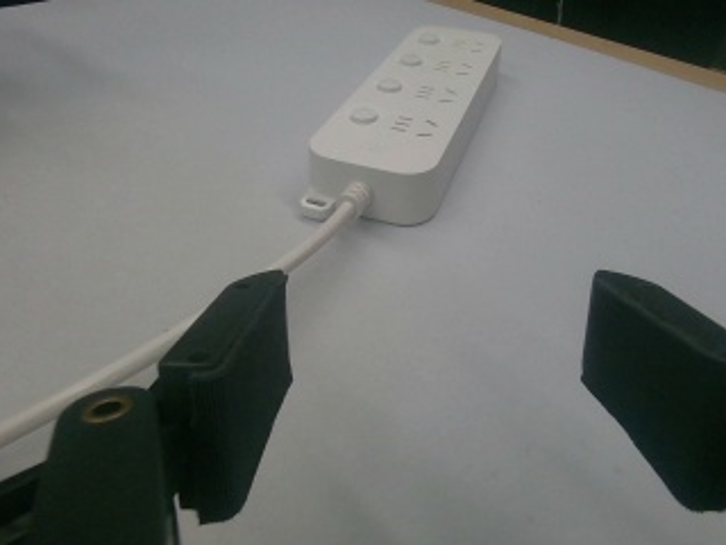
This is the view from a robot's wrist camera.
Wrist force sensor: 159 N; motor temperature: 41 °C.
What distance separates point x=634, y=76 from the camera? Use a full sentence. From the lens, point x=634, y=76 is about 15.2 inches away.
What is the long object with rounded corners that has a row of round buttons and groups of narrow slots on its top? A power strip
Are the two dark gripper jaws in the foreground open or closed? Open
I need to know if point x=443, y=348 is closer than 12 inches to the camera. yes
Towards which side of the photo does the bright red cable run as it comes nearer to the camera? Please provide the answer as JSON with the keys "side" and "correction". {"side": "left", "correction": "The cable is white, not bright red."}
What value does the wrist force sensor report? The wrist force sensor reports 159 N.
